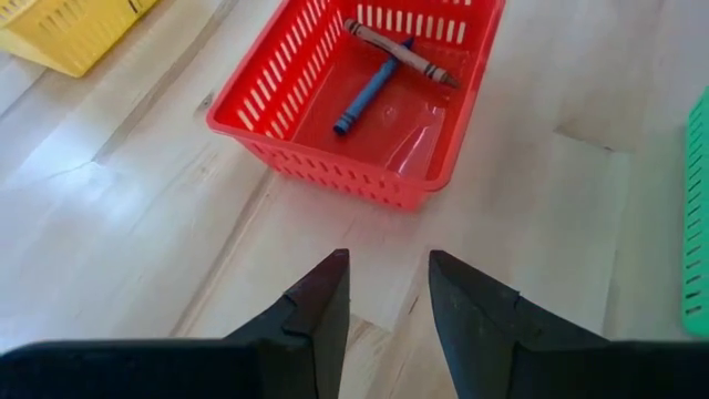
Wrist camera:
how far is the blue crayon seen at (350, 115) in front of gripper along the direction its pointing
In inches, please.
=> Approx. 4.8 inches
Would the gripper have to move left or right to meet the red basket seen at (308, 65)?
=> Left
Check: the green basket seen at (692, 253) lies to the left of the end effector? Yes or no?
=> No
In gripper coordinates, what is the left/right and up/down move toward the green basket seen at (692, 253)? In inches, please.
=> 5.6 inches to the right, then 0.8 inches down
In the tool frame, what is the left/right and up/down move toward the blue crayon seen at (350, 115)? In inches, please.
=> 0.6 inches to the left, then 1.2 inches up
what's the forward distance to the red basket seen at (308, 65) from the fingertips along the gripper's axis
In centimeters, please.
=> Approx. 13.9 centimeters
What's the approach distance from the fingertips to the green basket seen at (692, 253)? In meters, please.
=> Approx. 0.049 meters
